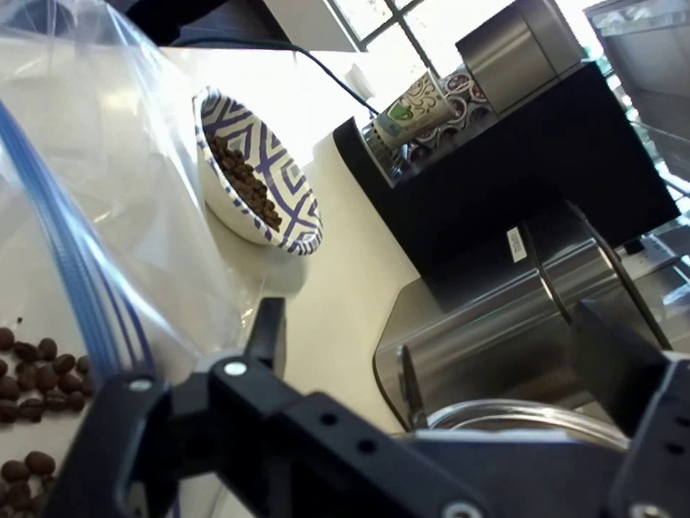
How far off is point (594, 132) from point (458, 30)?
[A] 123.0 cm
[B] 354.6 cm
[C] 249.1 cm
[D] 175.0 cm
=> [B]
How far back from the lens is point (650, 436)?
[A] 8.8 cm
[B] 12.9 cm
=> [A]
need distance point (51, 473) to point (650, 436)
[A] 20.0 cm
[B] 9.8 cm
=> [A]
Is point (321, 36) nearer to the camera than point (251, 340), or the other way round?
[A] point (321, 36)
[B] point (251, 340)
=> [B]
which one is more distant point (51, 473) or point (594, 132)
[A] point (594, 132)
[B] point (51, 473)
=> [A]
